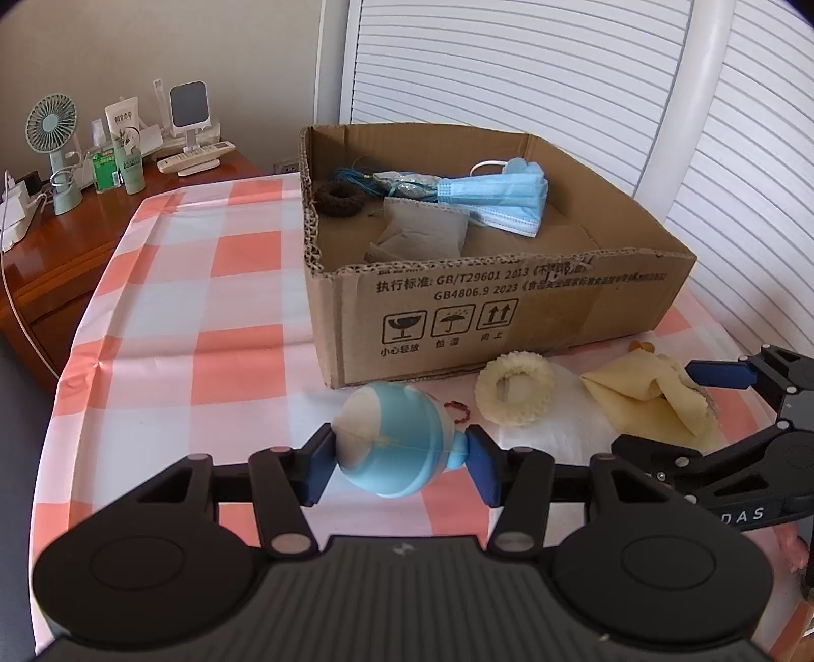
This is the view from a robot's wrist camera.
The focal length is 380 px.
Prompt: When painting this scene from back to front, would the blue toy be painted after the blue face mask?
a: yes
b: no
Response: a

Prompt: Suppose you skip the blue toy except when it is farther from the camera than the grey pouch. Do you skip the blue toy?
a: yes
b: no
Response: a

